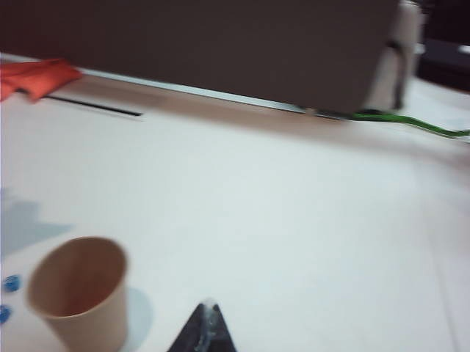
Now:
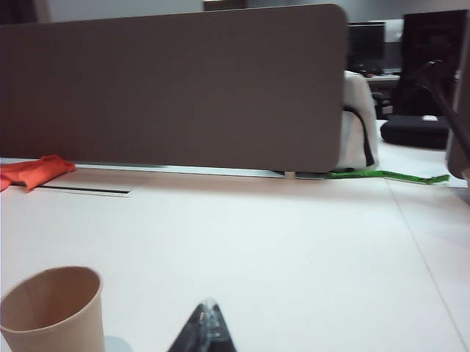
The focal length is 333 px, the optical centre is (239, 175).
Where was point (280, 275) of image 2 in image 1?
[291, 235]
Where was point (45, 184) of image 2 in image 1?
[50, 94]
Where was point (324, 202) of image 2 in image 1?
[342, 150]
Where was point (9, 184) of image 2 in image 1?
[12, 91]
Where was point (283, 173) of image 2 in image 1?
[304, 108]
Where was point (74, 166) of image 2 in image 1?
[81, 72]
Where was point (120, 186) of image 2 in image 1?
[130, 105]
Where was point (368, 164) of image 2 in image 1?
[394, 107]
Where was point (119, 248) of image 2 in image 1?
[134, 187]
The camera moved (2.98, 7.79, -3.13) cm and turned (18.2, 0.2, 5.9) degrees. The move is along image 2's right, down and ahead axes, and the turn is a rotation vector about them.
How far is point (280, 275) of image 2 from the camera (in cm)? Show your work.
Same point in image 1: (291, 235)
Lens distortion: small
With the camera's turn undone = (291, 235) rotated by (-18.2, -0.2, -5.9) degrees = (308, 348)
Disparity in y = 348 − 275 = 73 px
Pixels from centre = 348 − 175 = 173 px
Depth = (focal length × move down − pixels from centre × move ahead) ÷ disparity = (333 × 7.79 − 173 × (-3.13)) ÷ 73 = (2594.07 − (-541.49)) ÷ 73 = 3135.56 ÷ 73 = 43.0 cm
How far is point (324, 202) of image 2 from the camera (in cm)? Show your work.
Same point in image 1: (342, 150)
Lens distortion: small
With the camera's turn undone = (342, 150) rotated by (-18.2, -0.2, -5.9) degrees = (345, 246)
Disparity in y = 246 − 202 = 44 px
Pixels from centre = 246 − 175 = 71 px
Depth = (focal length × move down − pixels from centre × move ahead) ÷ disparity = (333 × 7.79 − 71 × (-3.13)) ÷ 44 = (2594.07 − (-222.23)) ÷ 44 = 2816.3 ÷ 44 = 64.0 cm
